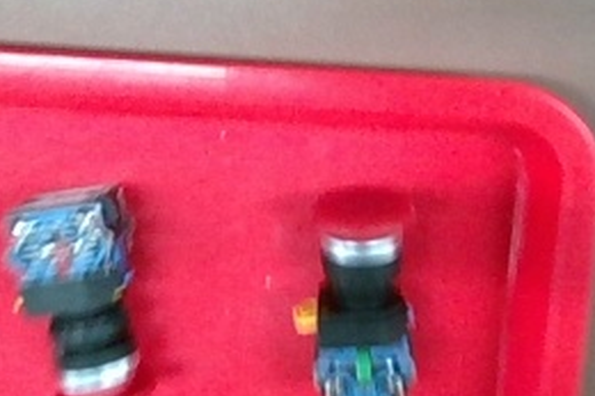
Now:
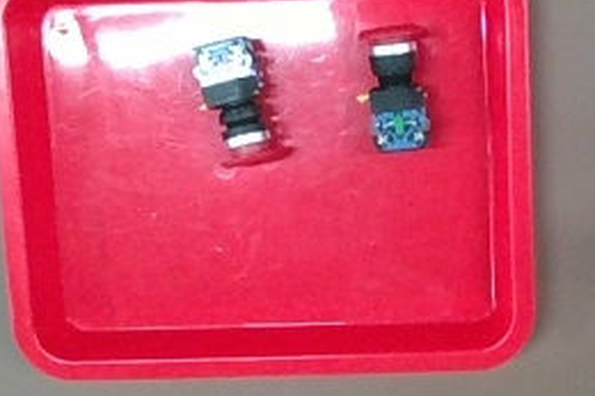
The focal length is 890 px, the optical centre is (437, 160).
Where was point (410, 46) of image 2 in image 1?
[393, 242]
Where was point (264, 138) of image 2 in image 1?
[127, 366]
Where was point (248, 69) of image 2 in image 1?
[105, 256]
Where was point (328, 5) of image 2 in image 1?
[256, 138]
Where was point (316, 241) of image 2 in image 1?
out of view
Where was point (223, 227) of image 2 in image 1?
out of view
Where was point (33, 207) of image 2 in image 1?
out of view
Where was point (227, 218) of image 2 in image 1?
out of view
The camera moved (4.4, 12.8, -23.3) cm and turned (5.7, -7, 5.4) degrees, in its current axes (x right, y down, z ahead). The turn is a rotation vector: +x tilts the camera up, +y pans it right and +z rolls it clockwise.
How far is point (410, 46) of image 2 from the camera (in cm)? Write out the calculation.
Same point in image 1: (393, 242)
Lens distortion: small
With the camera's turn undone = (393, 242) rotated by (-5.7, 7, -5.4) degrees = (514, 331)
Disparity in y = 331 - 46 = 285 px
Pixels from centre = 331 - 160 = 171 px
Depth = (focal length * move down - pixels from centre * move ahead) / disparity = (890 * 12.8 - 171 * (-23.3)) / 285 = (11392 - (-3984.3)) / 285 = 15376.3 / 285 = 54.0 cm
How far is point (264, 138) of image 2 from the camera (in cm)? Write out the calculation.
Same point in image 1: (127, 366)
Lens distortion: small
With the camera's turn undone = (127, 366) rotated by (-5.7, 7, -5.4) degrees = (262, 477)
Disparity in y = 477 - 138 = 339 px
Pixels from centre = 477 - 160 = 317 px
Depth = (focal length * move down - pixels from centre * move ahead) / disparity = (890 * 12.8 - 317 * (-23.3)) / 339 = (11392 - (-7386.1)) / 339 = 18778.1 / 339 = 55.4 cm
